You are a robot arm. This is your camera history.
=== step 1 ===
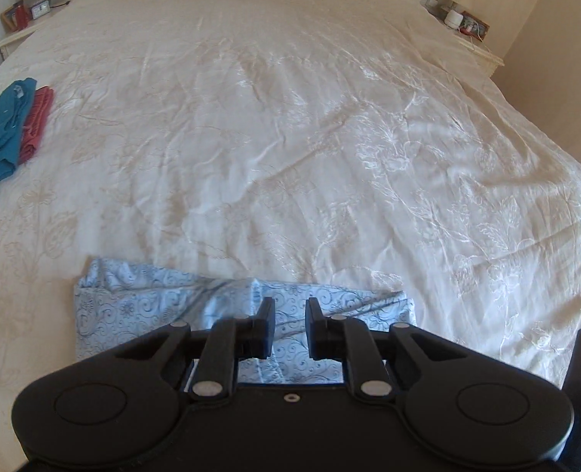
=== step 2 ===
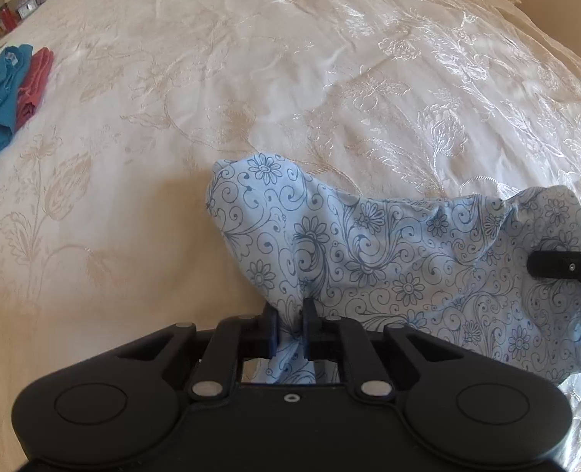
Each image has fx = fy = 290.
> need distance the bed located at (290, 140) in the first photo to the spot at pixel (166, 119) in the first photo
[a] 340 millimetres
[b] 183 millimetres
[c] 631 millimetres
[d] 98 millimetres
b
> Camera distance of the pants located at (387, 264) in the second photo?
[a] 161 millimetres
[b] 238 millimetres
a
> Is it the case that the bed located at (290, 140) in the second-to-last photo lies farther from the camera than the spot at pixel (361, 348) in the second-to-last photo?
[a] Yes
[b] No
a
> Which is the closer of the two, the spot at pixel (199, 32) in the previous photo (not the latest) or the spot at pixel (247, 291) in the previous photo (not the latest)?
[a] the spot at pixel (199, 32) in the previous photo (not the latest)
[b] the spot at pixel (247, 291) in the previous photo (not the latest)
b
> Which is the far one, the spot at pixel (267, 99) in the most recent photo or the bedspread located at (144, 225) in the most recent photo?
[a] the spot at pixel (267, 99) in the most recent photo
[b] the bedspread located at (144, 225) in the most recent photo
a
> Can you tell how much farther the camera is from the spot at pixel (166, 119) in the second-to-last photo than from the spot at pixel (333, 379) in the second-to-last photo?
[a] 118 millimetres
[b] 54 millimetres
a
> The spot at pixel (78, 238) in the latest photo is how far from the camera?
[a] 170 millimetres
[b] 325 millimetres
a
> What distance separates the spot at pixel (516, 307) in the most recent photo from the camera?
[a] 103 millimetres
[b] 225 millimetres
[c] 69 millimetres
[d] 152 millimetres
d
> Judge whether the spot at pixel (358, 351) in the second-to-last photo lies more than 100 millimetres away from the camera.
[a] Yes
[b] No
b
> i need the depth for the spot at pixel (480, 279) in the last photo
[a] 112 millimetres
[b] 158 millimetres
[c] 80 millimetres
b
